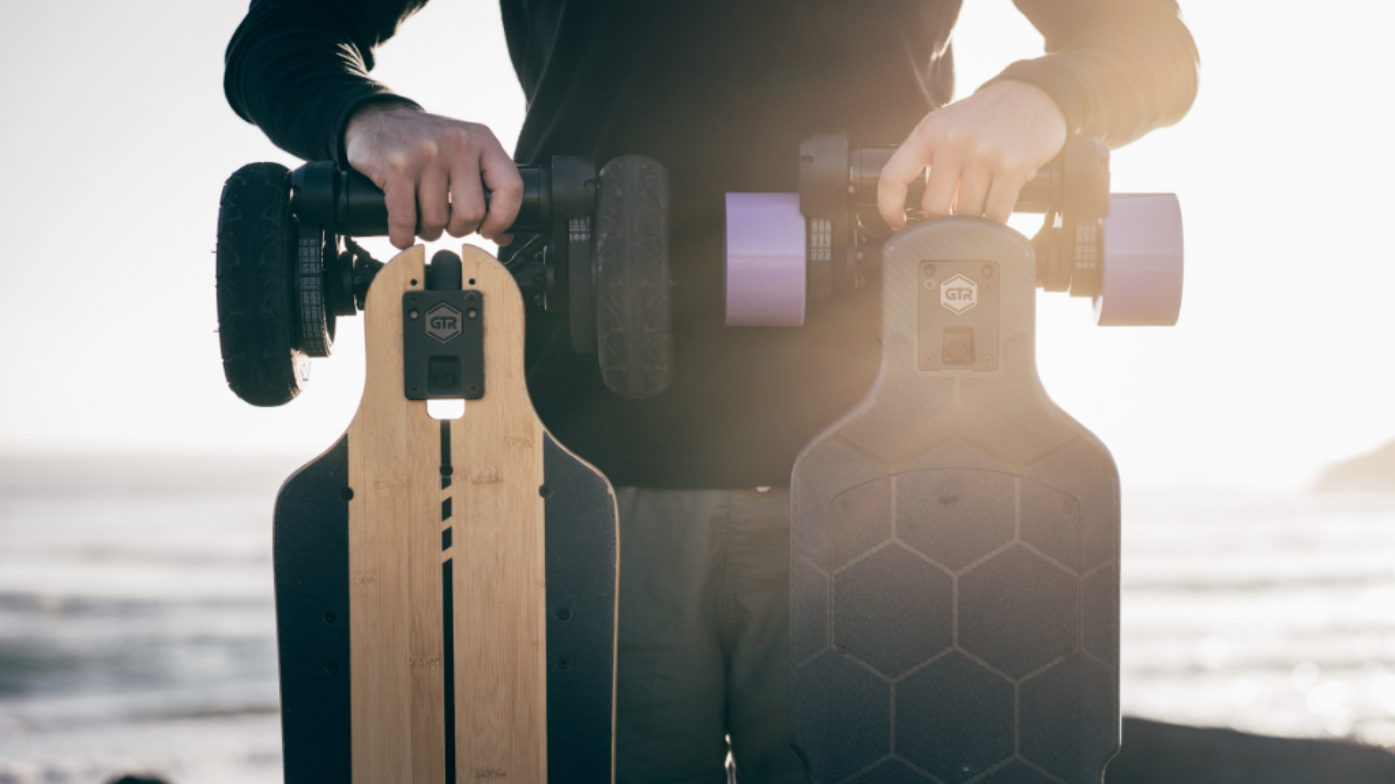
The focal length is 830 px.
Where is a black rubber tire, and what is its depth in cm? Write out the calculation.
Pixel: (258, 286)
Edges: (252, 164), (264, 403)
Span in pixels = sqrt((264 - 252)**2 + (403 - 164)**2) = 239 px
Physical span ~ 17.1 cm
Depth = focal length * physical span / span in pixels = 830 * 17.1 / 239 = 59.4 cm
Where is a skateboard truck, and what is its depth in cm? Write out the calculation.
Pixel: (548, 260)
Edges: (218, 272), (665, 260)
Span in pixels = sqrt((665 - 218)**2 + (272 - 260)**2) = 447 px
Physical span ~ 32.3 cm
Depth = focal length * physical span / span in pixels = 830 * 32.3 / 447 = 60.0 cm
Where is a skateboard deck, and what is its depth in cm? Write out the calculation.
Pixel: (447, 576)
Edges: (447, 781), (463, 249)
Span in pixels = sqrt((463 - 447)**2 + (781 - 249)**2) = 532 px
Physical span ~ 40.1 cm
Depth = focal length * physical span / span in pixels = 830 * 40.1 / 532 = 62.6 cm
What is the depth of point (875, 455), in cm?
62.0
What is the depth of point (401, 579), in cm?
62.6
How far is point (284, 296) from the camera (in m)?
0.60
